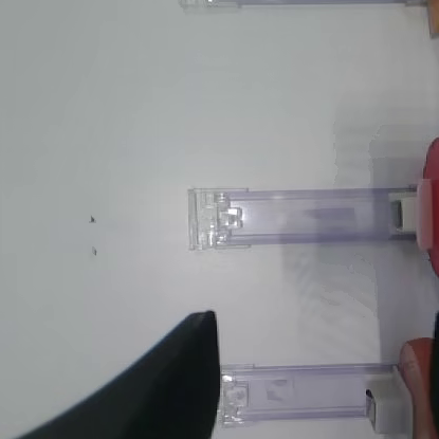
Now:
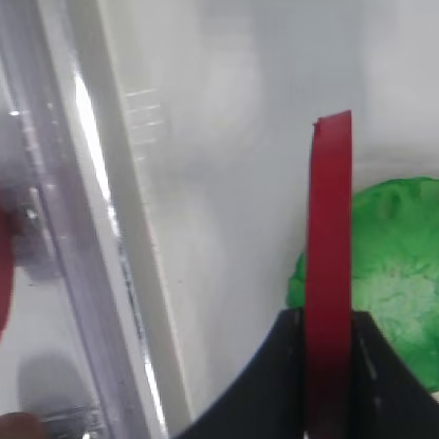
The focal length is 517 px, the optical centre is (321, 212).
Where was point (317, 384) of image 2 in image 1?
moved
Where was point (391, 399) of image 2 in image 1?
on the gripper
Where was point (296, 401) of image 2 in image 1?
on the gripper
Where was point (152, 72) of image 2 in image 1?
out of view
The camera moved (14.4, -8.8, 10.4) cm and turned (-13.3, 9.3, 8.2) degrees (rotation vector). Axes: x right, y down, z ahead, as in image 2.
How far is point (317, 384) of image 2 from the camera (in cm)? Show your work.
Match in image 1: it moved, so can't triangulate
Depth ≈ 9.5 cm
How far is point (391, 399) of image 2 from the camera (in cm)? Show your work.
Match in image 1: it moves with the camera, so can't triangulate
Depth ≈ 8.0 cm
